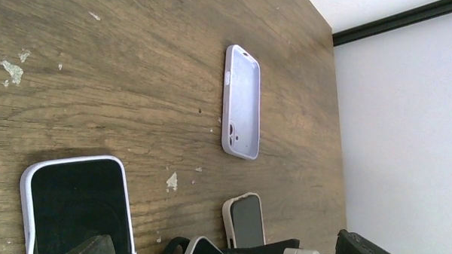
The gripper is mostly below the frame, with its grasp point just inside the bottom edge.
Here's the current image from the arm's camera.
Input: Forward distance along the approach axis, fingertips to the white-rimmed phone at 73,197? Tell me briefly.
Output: About 10.3 cm, forward only.
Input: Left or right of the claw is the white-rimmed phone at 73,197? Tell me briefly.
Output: Left, that's it.
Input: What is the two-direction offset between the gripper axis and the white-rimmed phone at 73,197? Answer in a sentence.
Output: The gripper should go 10.8 cm to the left and 5.2 cm down.
